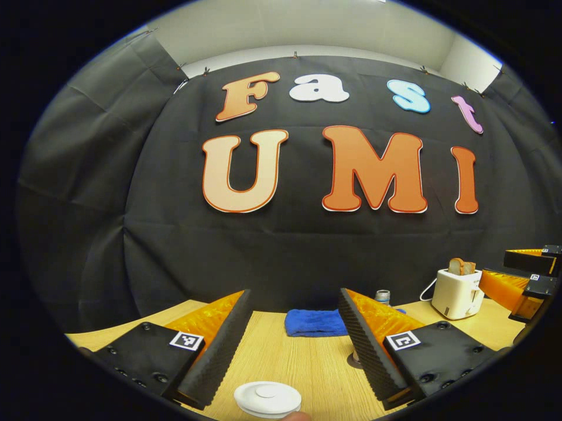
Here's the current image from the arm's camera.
Point [229, 251] has a depth from the camera of 58.6cm.
Seen from the camera, point [276, 300] lies at a depth of 55.9cm.
Point [418, 115] has a depth from the camera of 53.3cm.
The estimated depth of point [418, 221] from the camera is 50.2cm.
Point [372, 331] and point [263, 223] sit about 52.2cm from each other.
